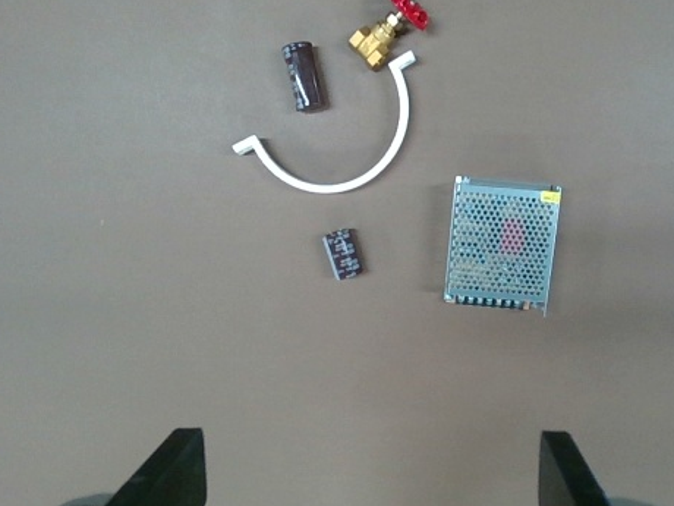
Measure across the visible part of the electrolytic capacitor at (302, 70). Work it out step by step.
Real span ≈ 6.5 cm
Opposite edges: (296, 43), (313, 111)
Span in pixels = √((313 − 296)² + (111 − 43)²) = 70 px
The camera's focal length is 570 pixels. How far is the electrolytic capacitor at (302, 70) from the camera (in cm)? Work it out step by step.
Distance = focal length × real span / span in pixels = 570 × 6.5 / 70 = 52.9 cm
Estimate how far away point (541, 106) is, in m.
0.566
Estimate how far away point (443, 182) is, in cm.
58.0
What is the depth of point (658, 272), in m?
0.590
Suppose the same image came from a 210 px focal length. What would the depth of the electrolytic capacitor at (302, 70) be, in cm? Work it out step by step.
Distance = focal length × real span / span in pixels = 210 × 6.5 / 70 = 19.5 cm
